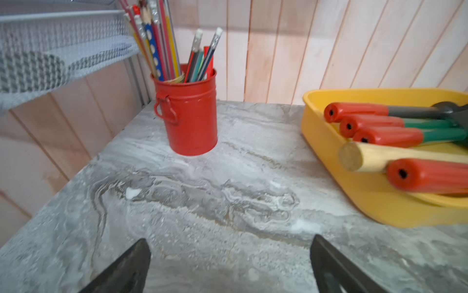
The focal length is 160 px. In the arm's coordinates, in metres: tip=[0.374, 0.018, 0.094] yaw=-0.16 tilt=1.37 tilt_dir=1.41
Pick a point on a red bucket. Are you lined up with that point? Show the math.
Red bucket: at (187, 101)
Spot straight below the gripper: (229, 289)
Offset right in the image ≈ -0.057 m
Offset up in the image ≈ 0.168 m
Image right, in the arm's axes = (cos(yaw), sin(yaw)) = (cos(-0.16), sin(-0.16)) = (0.987, -0.159)
Image up, in the arm's axes = (-sin(yaw), cos(yaw)) = (0.159, 0.987)
Move = offset right * image right + offset up * image up = -0.057 * (0.987, -0.159) + 0.168 * (0.159, 0.987) = (-0.030, 0.175) m
Goal = tip + move = (0.374, 0.018) + (-0.030, 0.175) = (0.344, 0.193) m
Length of the move = sqrt((-0.030)^2 + 0.175^2) = 0.178 m
Lined up (within 0.02 m)? 0.178 >= 0.02, so no
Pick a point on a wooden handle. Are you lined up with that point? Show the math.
Wooden handle: at (363, 157)
Spot straight below the gripper: (229, 289)
Offset right in the image ≈ 0.107 m
Offset up in the image ≈ 0.057 m
Image right, in the arm's axes = (cos(yaw), sin(yaw)) = (cos(-0.16), sin(-0.16)) = (0.987, -0.159)
Image up, in the arm's axes = (-sin(yaw), cos(yaw)) = (0.159, 0.987)
Move = offset right * image right + offset up * image up = 0.107 * (0.987, -0.159) + 0.057 * (0.159, 0.987) = (0.115, 0.039) m
Goal = tip + move = (0.374, 0.018) + (0.115, 0.039) = (0.489, 0.057) m
Length of the move = sqrt(0.115^2 + 0.039^2) = 0.121 m
Lined up (within 0.02 m)? 0.121 >= 0.02, so no
